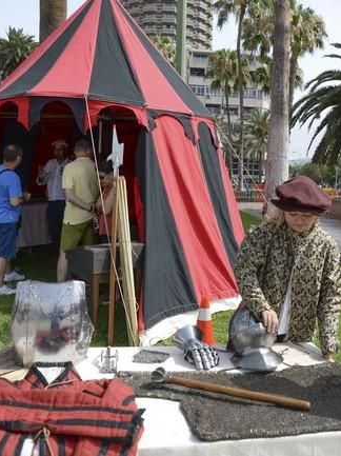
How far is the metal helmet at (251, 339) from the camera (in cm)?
230.7
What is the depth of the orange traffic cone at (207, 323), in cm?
379.3
